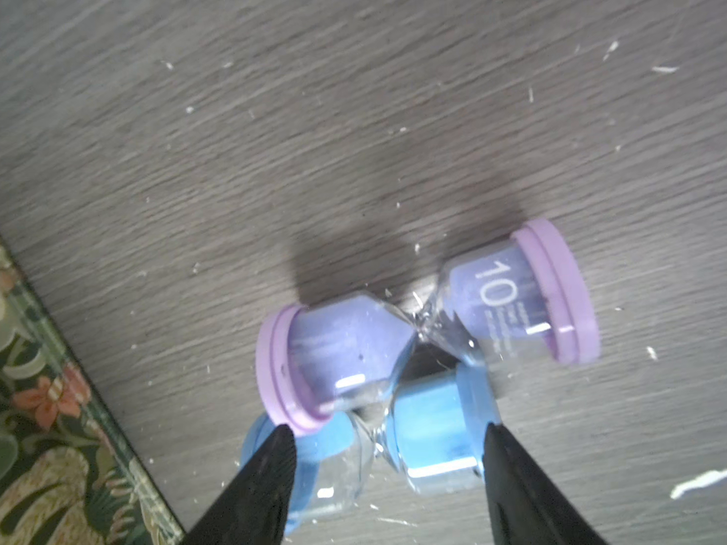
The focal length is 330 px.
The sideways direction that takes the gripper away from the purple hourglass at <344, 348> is right.
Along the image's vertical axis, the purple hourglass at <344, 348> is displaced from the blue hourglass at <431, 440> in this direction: up.
